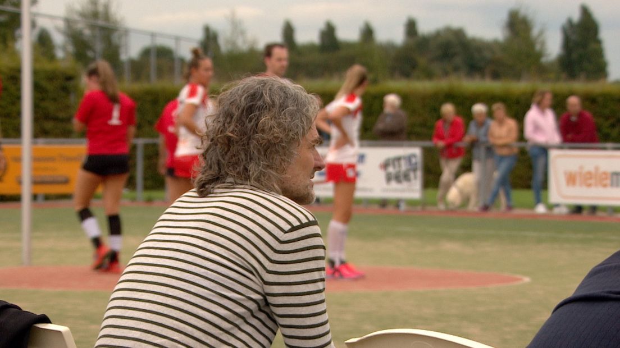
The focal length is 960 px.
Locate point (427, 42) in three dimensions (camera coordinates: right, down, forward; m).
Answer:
(9.69, -10.84, 78.81)

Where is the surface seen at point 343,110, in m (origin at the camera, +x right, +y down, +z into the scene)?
(0.30, -0.57, 8.52)

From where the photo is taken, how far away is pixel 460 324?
642cm

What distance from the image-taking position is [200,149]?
2975mm

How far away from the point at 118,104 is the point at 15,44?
44.8 feet

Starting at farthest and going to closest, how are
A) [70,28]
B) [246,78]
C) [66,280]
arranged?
[70,28] > [66,280] > [246,78]

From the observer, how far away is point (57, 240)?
12.3 metres

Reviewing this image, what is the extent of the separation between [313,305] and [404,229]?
462 inches

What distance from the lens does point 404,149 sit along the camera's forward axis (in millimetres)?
17297

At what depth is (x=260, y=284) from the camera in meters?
2.48

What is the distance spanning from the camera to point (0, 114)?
785 inches

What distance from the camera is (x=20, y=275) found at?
347 inches

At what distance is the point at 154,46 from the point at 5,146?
1277 cm

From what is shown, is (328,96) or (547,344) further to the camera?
(328,96)

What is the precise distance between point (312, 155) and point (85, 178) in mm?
6488

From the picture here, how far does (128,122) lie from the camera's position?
9297 mm

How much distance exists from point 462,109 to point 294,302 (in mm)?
23144

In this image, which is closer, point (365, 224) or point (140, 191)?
point (365, 224)

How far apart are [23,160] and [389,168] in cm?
914

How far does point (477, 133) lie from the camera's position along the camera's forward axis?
18.0 metres

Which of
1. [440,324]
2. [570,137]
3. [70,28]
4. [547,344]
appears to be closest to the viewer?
[547,344]

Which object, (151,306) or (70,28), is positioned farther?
(70,28)

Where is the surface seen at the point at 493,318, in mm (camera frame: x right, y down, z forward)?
(1287, 1015, 6719)
